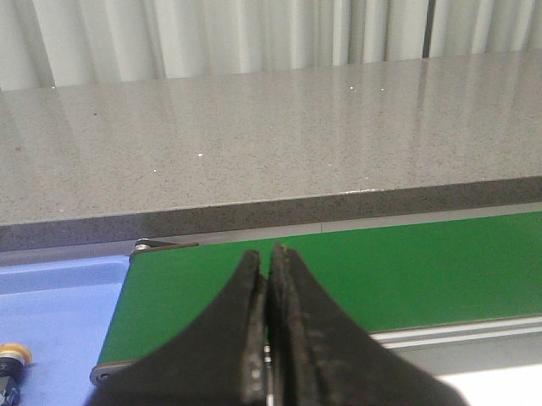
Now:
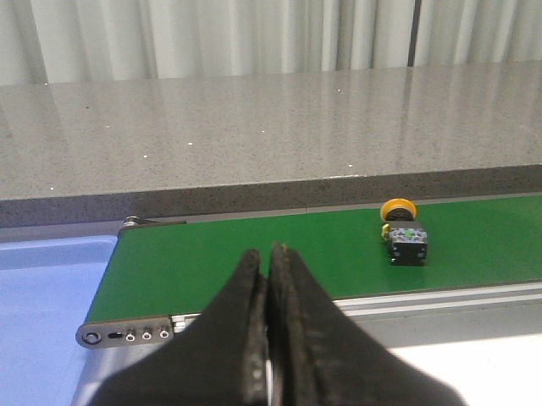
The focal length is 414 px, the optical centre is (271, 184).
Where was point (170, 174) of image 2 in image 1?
[181, 191]
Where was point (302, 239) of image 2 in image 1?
[318, 263]
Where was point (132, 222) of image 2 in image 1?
[144, 245]
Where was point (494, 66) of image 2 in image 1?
[515, 55]
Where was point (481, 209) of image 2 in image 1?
[506, 225]
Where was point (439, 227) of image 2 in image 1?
[462, 248]
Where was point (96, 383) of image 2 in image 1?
out of view
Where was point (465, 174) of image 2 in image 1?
[488, 185]
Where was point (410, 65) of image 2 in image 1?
[425, 56]
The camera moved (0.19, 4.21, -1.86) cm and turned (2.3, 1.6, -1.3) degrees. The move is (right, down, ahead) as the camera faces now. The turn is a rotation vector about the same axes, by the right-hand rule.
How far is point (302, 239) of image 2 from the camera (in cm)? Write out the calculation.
Match in image 1: (318, 263)
Lens distortion: small
With the camera's turn undone = (318, 263) rotated by (-2.3, -1.6, 1.3) degrees = (305, 281)
Disparity in y = 281 − 239 = 42 px
Pixels from centre = 281 − 184 = 97 px
Depth = (focal length × move down − pixels from centre × move ahead) / disparity = (414 × 4.21 − 97 × (-1.86)) / 42 = (1742.94 − (-180.42)) / 42 = 1923.36 / 42 = 45.8 cm
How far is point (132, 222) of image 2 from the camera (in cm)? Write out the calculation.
Match in image 1: (144, 245)
Lens distortion: small
With the camera's turn undone = (144, 245) rotated by (-2.3, -1.6, 1.3) degrees = (129, 260)
Disparity in y = 260 − 222 = 38 px
Pixels from centre = 260 − 184 = 76 px
Depth = (focal length × move down − pixels from centre × move ahead) / disparity = (414 × 4.21 − 76 × (-1.86)) / 38 = (1742.94 − (-141.36)) / 38 = 1884.3 / 38 = 49.6 cm
